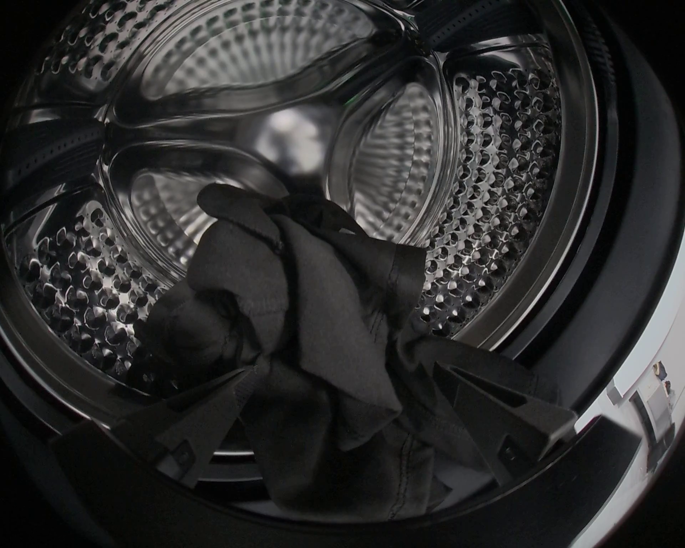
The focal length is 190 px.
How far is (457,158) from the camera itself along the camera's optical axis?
23.2cm

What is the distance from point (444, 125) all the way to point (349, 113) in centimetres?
16.4

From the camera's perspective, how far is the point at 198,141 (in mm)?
139

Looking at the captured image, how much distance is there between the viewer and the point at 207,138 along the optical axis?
140 millimetres

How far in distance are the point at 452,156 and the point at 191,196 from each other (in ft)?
1.202

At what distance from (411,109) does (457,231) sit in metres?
0.189

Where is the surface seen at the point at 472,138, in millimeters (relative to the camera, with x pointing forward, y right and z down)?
(202, 196, -202)

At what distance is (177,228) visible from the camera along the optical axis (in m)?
0.192

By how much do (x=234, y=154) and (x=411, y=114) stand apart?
23.5 cm

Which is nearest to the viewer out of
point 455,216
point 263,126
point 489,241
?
point 263,126

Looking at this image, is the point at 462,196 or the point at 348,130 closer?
the point at 348,130

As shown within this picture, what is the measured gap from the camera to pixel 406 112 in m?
0.196

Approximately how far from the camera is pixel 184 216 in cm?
18.5

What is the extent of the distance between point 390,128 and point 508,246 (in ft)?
0.706

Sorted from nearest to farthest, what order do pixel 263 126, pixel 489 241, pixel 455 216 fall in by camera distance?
pixel 263 126 → pixel 489 241 → pixel 455 216

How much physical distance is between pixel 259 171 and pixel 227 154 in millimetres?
41

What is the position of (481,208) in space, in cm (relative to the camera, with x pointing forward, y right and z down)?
(21.9, 20.0, -9.5)

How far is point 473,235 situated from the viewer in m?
0.225

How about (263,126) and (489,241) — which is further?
(489,241)

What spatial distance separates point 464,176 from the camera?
0.770 ft

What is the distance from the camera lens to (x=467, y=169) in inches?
8.97

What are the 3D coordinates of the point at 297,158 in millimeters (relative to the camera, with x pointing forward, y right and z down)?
(175, -47, -122)
